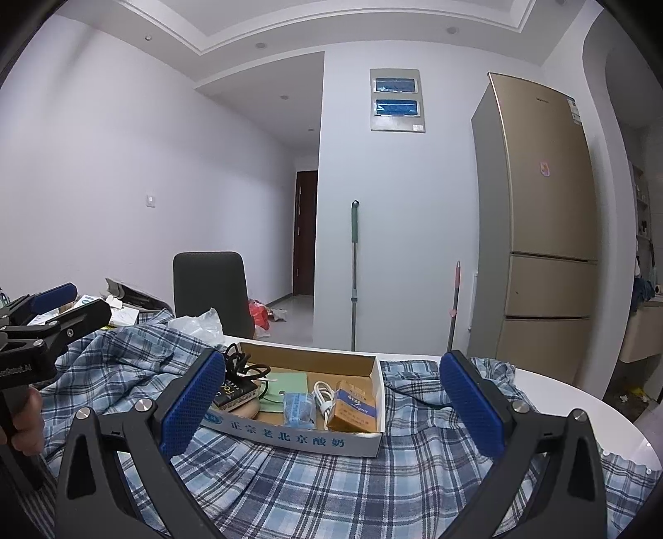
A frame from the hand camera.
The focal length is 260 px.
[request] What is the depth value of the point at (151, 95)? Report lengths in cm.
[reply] 119.1 cm
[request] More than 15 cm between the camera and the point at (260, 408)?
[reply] yes
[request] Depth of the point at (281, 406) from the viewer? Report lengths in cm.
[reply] 30.1 cm
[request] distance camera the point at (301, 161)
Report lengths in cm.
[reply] 405.9 cm
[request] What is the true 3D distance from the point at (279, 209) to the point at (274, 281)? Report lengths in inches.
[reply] 42.7 in
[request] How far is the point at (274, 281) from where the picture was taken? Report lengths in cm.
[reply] 371.3 cm
